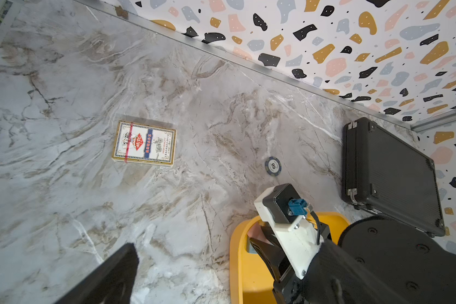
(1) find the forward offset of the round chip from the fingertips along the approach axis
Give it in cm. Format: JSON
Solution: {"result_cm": 27.0}
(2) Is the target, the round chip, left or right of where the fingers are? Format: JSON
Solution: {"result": "right"}
